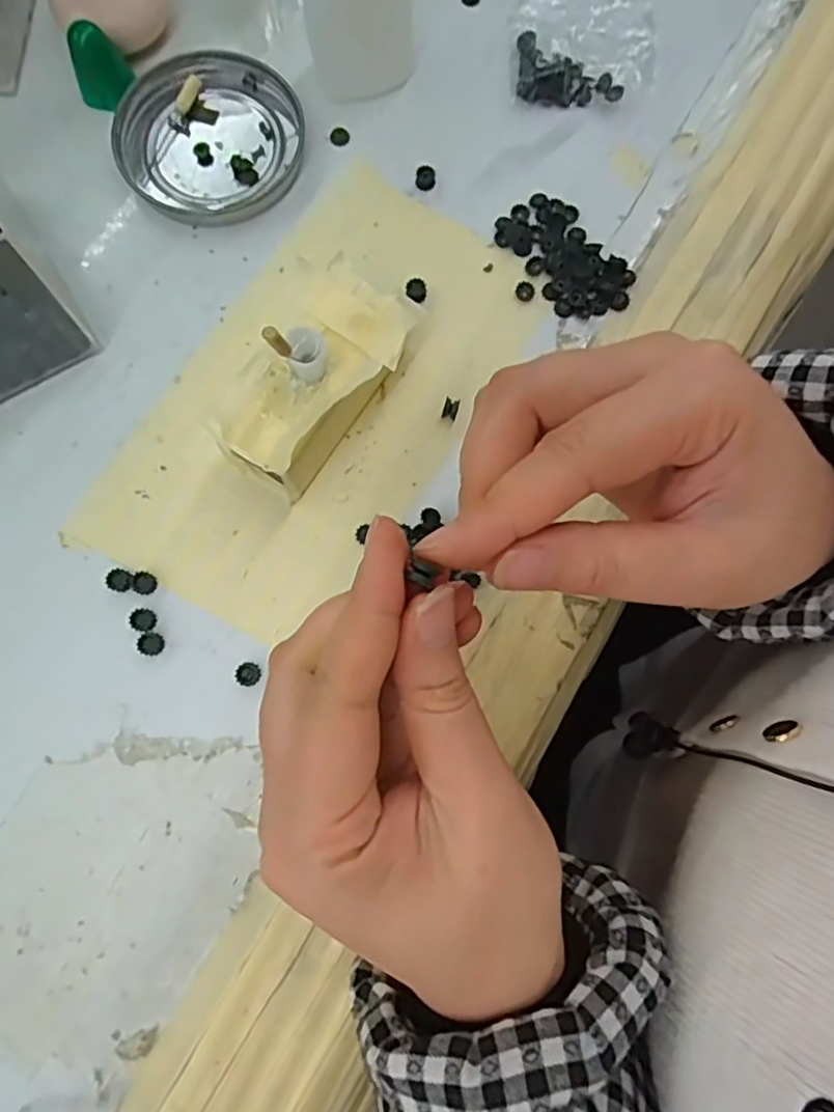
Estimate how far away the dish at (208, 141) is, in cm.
28.7
